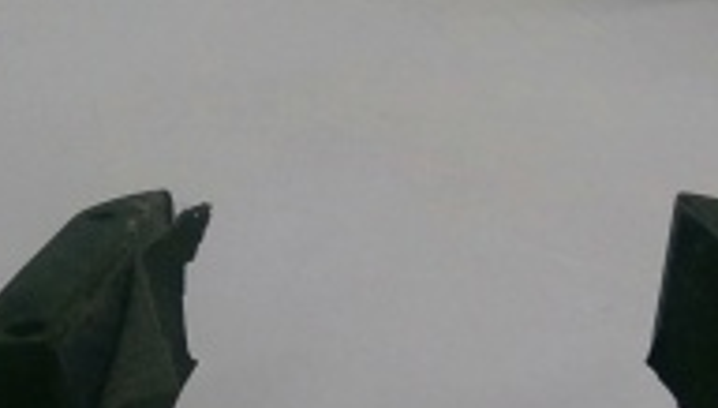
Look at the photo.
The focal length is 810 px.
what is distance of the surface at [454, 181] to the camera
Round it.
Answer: 9 inches
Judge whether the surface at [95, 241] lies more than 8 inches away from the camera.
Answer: no
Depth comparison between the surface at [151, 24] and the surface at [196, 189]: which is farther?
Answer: the surface at [151, 24]
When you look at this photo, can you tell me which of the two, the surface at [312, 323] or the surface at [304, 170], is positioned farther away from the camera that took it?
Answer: the surface at [304, 170]
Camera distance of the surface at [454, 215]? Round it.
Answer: 8 inches
